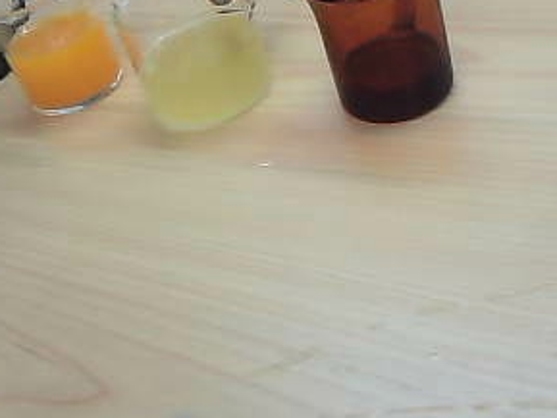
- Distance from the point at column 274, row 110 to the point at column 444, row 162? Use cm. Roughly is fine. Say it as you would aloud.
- Nine centimetres.
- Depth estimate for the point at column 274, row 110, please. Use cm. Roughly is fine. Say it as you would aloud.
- Thirty-nine centimetres.
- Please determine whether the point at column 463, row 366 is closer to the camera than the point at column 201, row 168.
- Yep.
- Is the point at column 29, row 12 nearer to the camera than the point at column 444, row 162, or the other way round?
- The point at column 444, row 162.
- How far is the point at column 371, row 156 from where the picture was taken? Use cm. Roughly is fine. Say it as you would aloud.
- Thirty-five centimetres.
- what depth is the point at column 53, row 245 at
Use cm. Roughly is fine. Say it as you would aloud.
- Thirty-six centimetres.
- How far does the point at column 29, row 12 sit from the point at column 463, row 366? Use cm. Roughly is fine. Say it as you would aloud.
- Twenty-eight centimetres.
